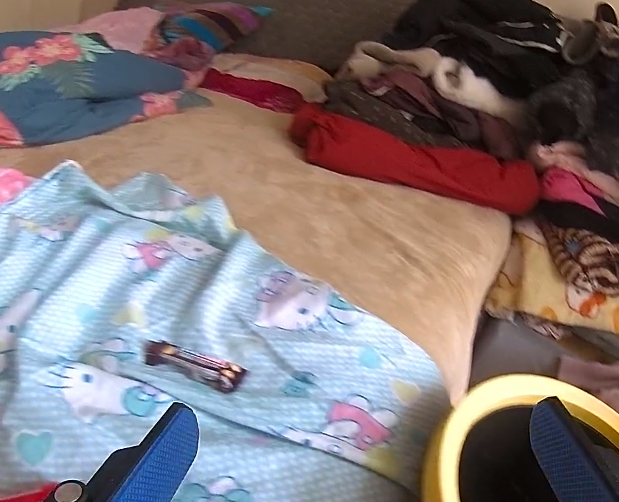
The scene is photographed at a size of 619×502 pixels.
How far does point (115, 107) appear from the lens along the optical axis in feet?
2.69

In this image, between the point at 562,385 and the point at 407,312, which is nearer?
the point at 562,385

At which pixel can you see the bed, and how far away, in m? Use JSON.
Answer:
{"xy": [360, 220], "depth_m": 0.624}

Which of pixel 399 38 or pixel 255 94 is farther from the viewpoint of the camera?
pixel 255 94

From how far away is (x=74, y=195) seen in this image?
1.527ft

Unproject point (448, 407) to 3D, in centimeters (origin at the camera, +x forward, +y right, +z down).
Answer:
(34.3, 12.7, 14.4)

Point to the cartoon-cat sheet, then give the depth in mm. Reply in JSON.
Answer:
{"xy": [27, 313], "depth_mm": 294}

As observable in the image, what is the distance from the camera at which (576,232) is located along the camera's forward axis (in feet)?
2.36

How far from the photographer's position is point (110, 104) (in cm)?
81.1

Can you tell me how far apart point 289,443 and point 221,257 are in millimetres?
216

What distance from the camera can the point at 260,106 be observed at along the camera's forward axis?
45.63 inches

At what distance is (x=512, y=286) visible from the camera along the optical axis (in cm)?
78.8

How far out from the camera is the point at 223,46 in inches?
56.89

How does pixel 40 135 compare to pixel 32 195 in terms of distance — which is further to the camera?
pixel 40 135

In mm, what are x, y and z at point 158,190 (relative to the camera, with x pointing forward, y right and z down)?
(569, -221, -92)

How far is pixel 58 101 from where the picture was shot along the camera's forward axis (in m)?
0.70

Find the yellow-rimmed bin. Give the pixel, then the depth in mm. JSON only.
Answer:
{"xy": [443, 473], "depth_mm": 223}

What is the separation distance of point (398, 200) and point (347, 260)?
0.846ft

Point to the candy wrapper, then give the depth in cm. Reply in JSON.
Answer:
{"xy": [195, 366], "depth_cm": 29.6}

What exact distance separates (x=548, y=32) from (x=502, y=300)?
26.38 inches

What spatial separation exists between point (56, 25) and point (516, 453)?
3190 millimetres
